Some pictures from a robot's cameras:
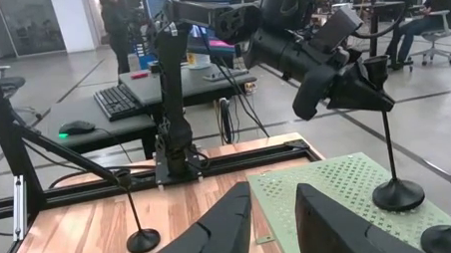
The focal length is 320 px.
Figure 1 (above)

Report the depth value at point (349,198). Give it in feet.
roughly 1.5 feet
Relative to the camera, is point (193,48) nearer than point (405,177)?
yes
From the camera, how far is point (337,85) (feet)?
roughly 1.3 feet
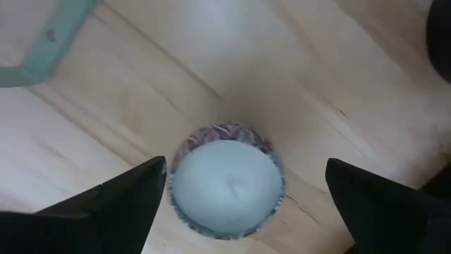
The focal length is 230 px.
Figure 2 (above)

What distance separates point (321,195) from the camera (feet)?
roughly 0.5 feet
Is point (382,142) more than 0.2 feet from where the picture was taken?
yes
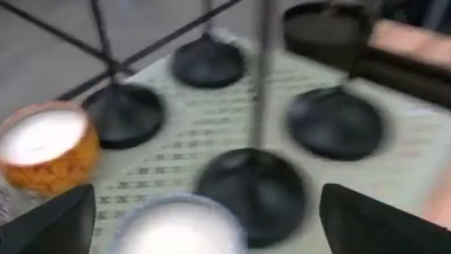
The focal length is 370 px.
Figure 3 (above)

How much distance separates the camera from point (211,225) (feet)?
roughly 0.6 feet
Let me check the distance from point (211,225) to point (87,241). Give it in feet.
roughly 0.3 feet
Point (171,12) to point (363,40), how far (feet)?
roughly 8.7 feet
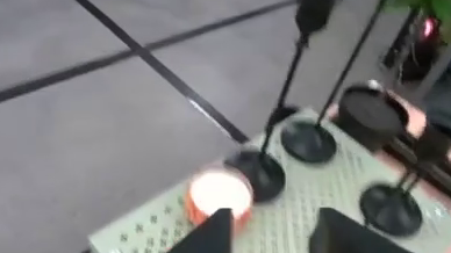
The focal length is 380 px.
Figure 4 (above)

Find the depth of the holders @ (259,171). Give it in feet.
roughly 1.3 feet
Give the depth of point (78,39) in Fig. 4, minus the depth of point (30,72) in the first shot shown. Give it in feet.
-9.8 feet
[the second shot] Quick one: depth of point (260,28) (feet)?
roughly 0.4 feet
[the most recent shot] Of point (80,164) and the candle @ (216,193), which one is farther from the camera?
point (80,164)
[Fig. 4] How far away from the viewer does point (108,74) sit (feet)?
roughly 7.1 feet
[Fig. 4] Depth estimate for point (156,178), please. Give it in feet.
roughly 5.5 feet
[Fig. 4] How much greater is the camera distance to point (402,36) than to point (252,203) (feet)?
roughly 7.9 feet
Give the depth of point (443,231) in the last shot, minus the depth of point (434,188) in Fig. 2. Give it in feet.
0.8 feet
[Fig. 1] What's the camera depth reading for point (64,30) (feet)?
roughly 19.1 feet
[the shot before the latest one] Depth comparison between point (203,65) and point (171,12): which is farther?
point (171,12)
